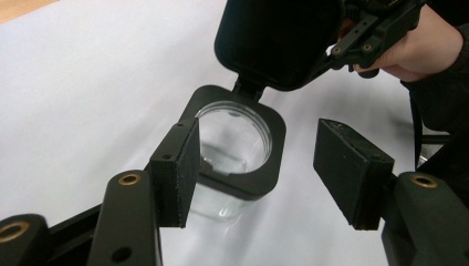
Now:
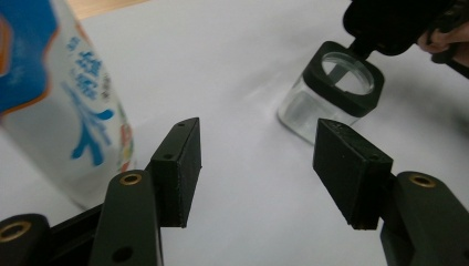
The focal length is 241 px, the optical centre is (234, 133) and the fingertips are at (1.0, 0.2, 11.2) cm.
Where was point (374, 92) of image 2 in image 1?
[273, 157]
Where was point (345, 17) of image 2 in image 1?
[217, 47]
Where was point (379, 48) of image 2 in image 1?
[272, 83]
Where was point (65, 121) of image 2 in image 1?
out of view
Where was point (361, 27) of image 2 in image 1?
[241, 59]
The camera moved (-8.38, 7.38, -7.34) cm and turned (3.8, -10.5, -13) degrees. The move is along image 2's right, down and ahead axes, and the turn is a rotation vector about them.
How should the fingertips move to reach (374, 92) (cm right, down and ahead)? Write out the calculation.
Same point in image 1: (273, 157)
Lens distortion: small
With the camera's turn undone = (273, 157) rotated by (-3.8, 10.5, 13) degrees = (312, 189)
Shift in y = 189 - 92 = 97 px
Pixels from centre = 189 - 133 = 56 px
Depth = (focal length * move down - pixels from centre * move ahead) / shift = (241 * 7.38 - 56 * (-7.34)) / 97 = (1778.58 - (-411.04)) / 97 = 2189.62 / 97 = 22.6 cm
Right of the camera = (x - centre x) * depth / focal length = (374 - 234) * 22.6 / 241 = 13.1 cm
Down from the camera = (y - centre y) * depth / focal length = (92 - 133) * 22.6 / 241 = -3.8 cm
Offset = (right, down, depth) - fingertips = (13.1, -3.8, 22.6) - (1.0, 0.2, 11.2) = (12.1, -4.0, 11.4) cm
Between the fingers? no
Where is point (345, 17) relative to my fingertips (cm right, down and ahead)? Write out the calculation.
Same point in image 1: (217, 47)
Lens distortion: small
With the camera's turn undone = (217, 47) rotated by (-3.8, 10.5, 13) degrees = (279, 67)
Shift in x = 279 - 345 = -66 px
Pixels from centre = 279 - 234 = 45 px
Depth = (focal length * move right - pixels from centre * move ahead) / shift = (241 * (-8.38) - 45 * (-7.34)) / (-66) = (-2019.58 - (-330.3)) / (-66) = -1689.28 / (-66) = 25.6 cm
Right of the camera = (x - centre x) * depth / focal length = (345 - 234) * 25.6 / 241 = 11.8 cm
Down from the camera = (y - centre y) * depth / focal length = (17 - 133) * 25.6 / 241 = -12.3 cm
Offset = (right, down, depth) - fingertips = (11.8, -12.3, 25.6) - (1.0, 0.2, 11.2) = (10.8, -12.5, 14.4) cm
Between the fingers? no
